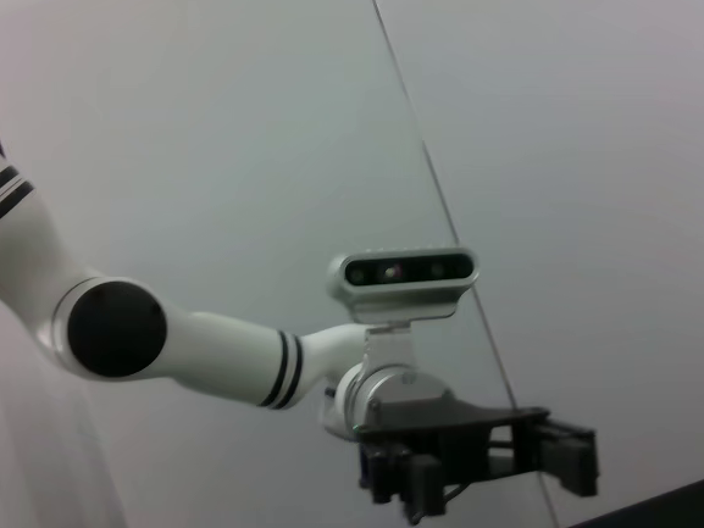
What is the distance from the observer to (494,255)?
0.763m

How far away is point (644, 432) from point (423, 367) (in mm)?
242

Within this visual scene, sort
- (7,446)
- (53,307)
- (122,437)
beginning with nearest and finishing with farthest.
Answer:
(53,307), (122,437), (7,446)

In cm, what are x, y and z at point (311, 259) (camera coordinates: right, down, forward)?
(-4.1, -0.5, 74.2)

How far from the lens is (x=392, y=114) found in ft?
2.476

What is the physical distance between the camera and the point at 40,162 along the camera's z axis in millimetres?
729

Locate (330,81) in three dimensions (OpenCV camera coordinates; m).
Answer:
(-0.022, -0.185, 0.747)

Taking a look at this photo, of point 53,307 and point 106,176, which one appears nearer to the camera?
point 53,307

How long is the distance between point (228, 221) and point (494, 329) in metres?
0.292

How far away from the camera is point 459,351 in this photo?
75.6 centimetres

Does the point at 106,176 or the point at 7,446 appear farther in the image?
the point at 7,446

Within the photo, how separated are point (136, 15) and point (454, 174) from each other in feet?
1.164

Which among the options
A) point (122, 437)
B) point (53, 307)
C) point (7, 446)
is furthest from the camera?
point (7, 446)

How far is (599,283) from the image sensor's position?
2.542ft

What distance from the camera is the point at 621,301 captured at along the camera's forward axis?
0.777 meters

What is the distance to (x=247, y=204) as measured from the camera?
0.737m

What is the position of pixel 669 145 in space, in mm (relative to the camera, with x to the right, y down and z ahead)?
(336, -126, 789)

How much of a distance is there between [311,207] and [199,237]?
0.377ft

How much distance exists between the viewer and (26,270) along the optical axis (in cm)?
45.7

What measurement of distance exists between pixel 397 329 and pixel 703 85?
50.6 centimetres

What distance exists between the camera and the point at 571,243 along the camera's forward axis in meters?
0.773

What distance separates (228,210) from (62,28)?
0.240 metres

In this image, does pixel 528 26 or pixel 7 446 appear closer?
pixel 528 26
